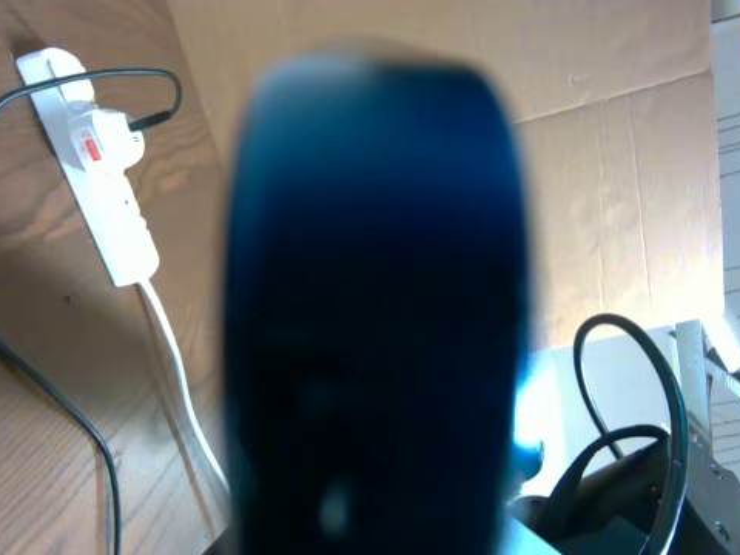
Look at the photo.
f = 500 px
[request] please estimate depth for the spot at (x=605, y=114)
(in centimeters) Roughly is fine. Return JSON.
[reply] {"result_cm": 83}
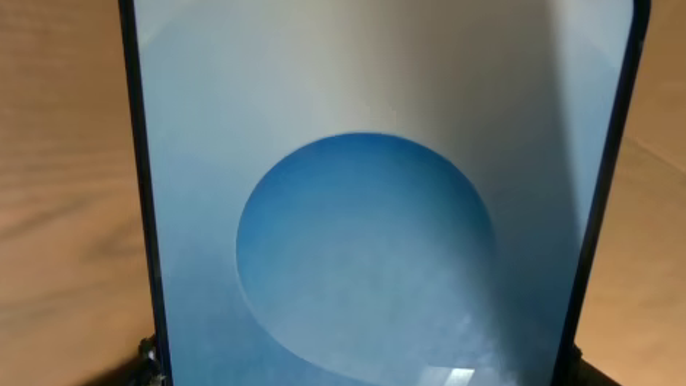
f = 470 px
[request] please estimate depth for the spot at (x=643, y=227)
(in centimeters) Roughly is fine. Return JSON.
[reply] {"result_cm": 76}
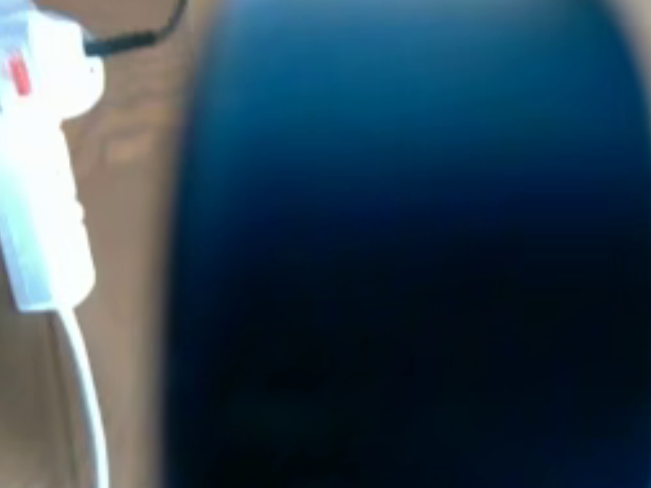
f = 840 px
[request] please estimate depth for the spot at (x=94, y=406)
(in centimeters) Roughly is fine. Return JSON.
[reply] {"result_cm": 51}
